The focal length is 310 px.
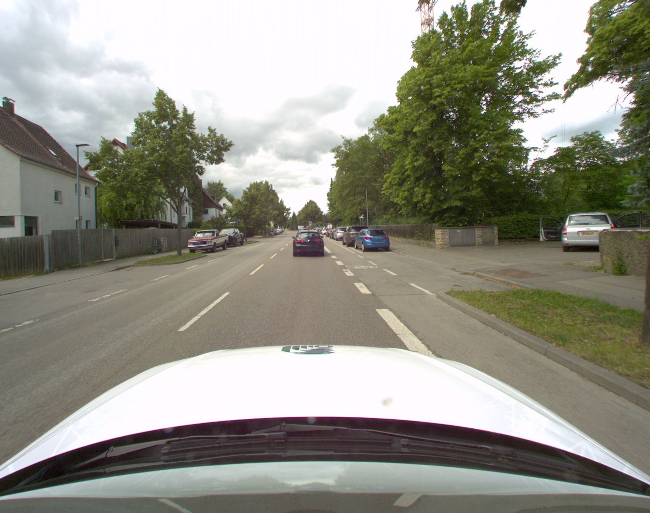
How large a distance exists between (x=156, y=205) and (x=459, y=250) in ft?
86.0

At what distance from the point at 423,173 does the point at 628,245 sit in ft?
42.9

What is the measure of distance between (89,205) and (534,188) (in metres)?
32.0

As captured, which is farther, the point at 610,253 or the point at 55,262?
the point at 55,262

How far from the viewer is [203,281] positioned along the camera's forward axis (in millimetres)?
9492

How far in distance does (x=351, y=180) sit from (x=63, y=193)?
31.3 meters

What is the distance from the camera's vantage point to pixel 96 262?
55.3 feet

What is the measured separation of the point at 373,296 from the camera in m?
7.13

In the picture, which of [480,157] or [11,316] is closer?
[11,316]

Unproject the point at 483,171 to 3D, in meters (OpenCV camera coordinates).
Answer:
(8.44, -4.54, 17.23)

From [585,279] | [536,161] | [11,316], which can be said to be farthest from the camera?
[536,161]

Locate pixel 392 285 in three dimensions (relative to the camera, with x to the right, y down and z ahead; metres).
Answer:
(1.74, 0.73, 8.54)

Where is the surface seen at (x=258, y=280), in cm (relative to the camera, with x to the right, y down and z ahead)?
(-202, 68, 934)

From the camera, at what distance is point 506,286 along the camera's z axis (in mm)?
8368

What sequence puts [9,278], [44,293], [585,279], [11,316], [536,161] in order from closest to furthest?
1. [11,316]
2. [585,279]
3. [44,293]
4. [9,278]
5. [536,161]

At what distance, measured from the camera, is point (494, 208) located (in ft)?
67.1

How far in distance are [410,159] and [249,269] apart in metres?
12.5

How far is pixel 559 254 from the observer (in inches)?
521

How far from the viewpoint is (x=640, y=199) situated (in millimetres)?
14298

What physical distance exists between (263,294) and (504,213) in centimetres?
1936

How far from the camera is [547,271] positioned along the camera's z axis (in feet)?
31.4

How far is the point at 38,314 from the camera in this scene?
6.16 meters

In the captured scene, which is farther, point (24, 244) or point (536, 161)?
point (536, 161)
